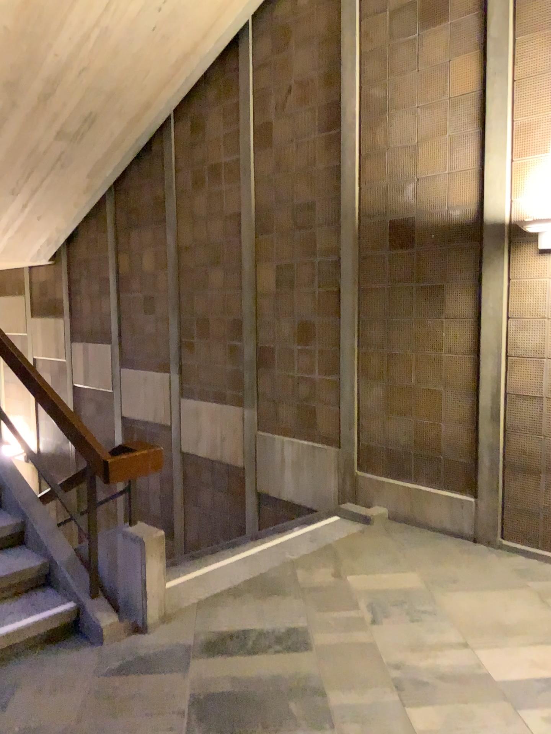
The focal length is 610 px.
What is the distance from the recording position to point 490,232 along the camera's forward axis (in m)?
4.10

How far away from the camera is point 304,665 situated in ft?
9.30

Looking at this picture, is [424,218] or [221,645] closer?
[221,645]

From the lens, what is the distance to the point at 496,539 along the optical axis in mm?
4199

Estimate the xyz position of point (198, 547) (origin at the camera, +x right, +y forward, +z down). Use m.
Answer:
(-0.62, 4.95, 1.53)

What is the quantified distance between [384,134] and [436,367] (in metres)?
1.81

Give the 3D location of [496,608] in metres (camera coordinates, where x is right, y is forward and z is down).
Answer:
(1.22, 3.34, 1.37)

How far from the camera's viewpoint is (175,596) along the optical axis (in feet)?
11.3

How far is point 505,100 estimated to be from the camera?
3941 mm

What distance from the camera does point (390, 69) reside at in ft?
15.0

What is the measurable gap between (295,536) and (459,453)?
4.35 feet

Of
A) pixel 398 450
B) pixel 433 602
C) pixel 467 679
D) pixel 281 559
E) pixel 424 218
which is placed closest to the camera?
pixel 467 679

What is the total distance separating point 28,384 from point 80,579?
1092mm

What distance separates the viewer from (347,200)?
192 inches

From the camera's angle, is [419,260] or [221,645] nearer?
[221,645]

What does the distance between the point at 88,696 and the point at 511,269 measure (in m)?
3.44

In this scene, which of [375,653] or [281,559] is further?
[281,559]

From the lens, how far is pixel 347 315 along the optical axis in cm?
496

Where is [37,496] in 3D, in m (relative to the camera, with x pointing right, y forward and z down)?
(-1.34, 3.45, 0.78)

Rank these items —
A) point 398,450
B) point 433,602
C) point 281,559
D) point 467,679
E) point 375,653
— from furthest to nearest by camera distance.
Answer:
point 398,450
point 281,559
point 433,602
point 375,653
point 467,679

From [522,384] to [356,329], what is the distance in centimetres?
141

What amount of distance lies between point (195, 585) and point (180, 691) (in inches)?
36.8

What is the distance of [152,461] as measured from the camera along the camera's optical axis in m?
3.19
